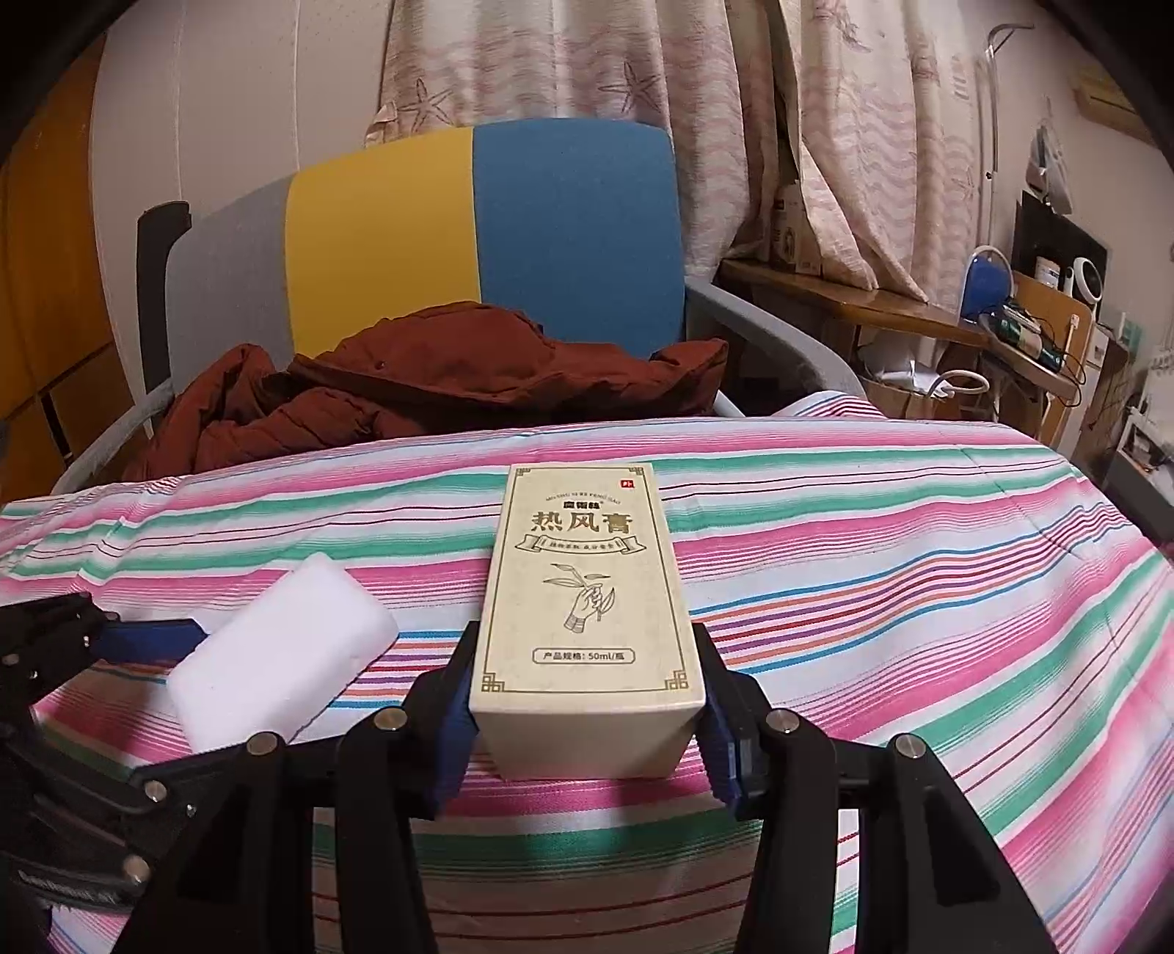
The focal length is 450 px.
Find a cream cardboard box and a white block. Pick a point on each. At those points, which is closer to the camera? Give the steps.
Cream cardboard box: at (585, 671), depth ≈ 9.5 cm
White block: at (299, 643), depth ≈ 13.6 cm
Compare the depths: 9.5 < 13.6
Answer: cream cardboard box
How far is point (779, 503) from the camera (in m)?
0.22
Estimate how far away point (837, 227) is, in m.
0.69
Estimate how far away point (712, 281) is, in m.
0.93
